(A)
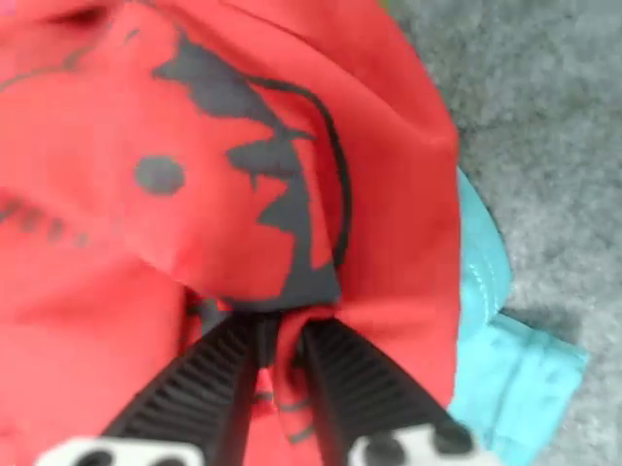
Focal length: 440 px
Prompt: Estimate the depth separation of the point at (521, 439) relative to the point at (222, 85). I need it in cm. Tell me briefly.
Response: 3.7 cm more distance.

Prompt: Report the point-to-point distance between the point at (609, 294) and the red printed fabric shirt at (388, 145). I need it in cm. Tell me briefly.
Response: Somewhere around 9.8 cm.

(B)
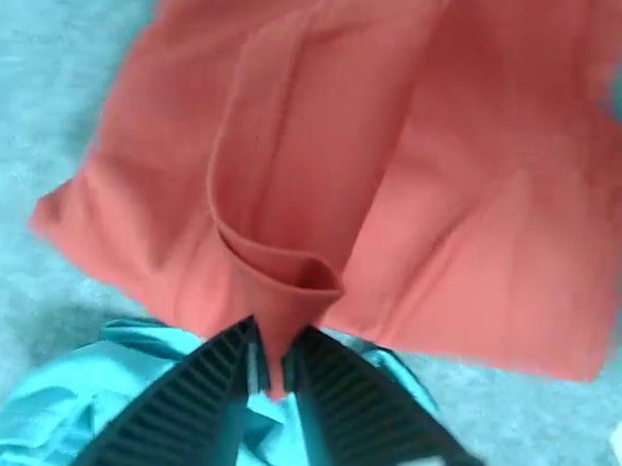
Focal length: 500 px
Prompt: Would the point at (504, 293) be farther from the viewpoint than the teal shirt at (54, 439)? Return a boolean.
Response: false

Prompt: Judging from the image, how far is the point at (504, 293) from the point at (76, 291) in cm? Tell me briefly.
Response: approx 20.5 cm

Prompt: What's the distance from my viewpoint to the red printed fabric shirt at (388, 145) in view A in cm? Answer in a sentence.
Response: The red printed fabric shirt at (388, 145) in view A sits about 12.6 cm away.

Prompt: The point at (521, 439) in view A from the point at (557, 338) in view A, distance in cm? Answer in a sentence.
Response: I'd say 4.2 cm.

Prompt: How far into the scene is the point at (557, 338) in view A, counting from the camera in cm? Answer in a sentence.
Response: Its depth is about 15.2 cm.

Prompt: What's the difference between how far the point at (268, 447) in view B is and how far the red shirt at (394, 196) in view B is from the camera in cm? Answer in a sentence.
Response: It's 3.9 cm deeper.

